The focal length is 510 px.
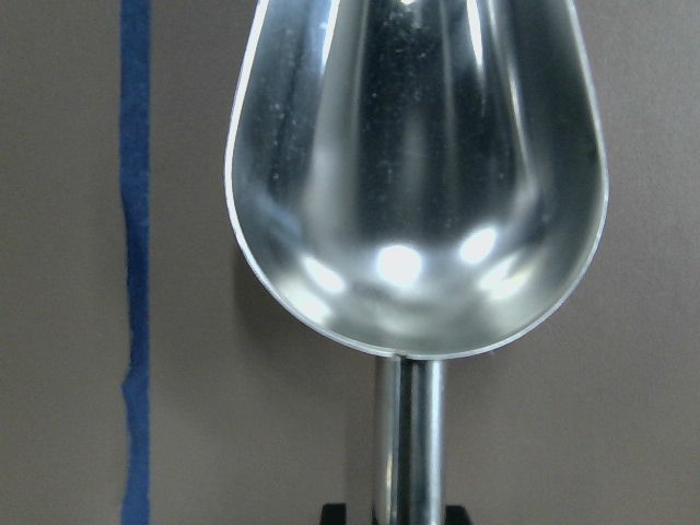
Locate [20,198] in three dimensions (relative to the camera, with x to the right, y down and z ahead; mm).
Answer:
(-110, -21, 167)

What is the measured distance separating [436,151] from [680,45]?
101 millimetres

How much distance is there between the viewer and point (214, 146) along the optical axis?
0.169 metres

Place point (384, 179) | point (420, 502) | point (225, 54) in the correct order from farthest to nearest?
point (225, 54) → point (384, 179) → point (420, 502)

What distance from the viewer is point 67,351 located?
0.171 meters

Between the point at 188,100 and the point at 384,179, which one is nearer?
the point at 384,179

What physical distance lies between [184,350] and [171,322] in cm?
1.1

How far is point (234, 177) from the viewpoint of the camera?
0.128 m

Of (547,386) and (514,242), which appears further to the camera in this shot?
(547,386)

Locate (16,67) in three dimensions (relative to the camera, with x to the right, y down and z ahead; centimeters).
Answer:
(-10.9, -6.3, 16.4)

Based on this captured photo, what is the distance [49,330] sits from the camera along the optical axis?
0.170 m

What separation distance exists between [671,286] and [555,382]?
54mm

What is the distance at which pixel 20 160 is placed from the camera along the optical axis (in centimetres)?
16.6

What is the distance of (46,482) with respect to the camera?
0.568 ft

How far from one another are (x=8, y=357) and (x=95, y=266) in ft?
0.141

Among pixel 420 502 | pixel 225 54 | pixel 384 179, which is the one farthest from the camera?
pixel 225 54

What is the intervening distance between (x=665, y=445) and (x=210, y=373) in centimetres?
16.5

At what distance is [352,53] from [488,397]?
0.123m

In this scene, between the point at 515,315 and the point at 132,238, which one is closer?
the point at 515,315

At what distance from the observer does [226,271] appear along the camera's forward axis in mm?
171

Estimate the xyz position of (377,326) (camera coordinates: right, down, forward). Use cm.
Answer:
(0.7, 1.7, 12.7)

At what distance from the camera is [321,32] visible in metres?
0.145

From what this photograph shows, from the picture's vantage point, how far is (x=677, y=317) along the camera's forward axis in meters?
0.180
